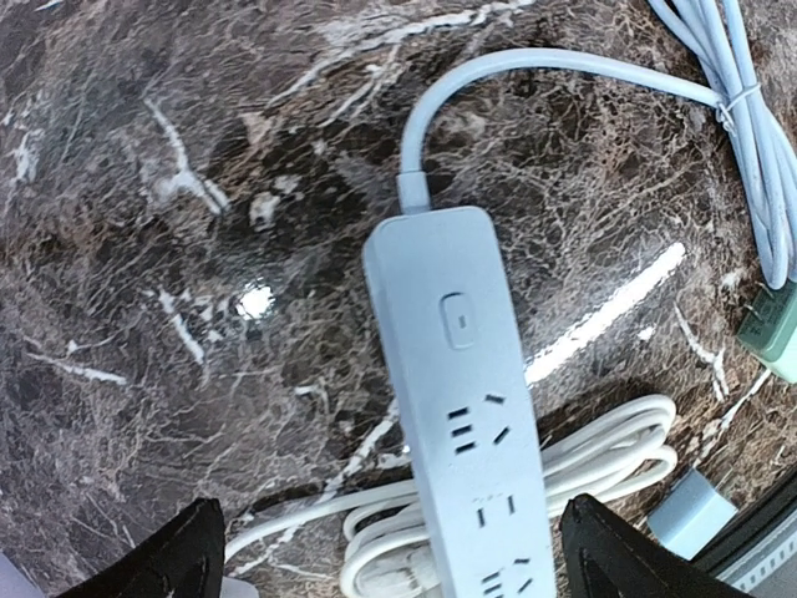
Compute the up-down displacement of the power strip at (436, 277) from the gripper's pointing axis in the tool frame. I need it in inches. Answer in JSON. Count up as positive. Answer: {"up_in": 1.5}
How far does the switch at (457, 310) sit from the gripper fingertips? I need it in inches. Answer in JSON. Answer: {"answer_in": 2.8}
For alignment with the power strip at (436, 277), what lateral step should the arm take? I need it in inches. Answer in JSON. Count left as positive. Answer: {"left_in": -0.5}
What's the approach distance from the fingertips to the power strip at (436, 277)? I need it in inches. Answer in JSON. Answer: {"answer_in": 2.7}
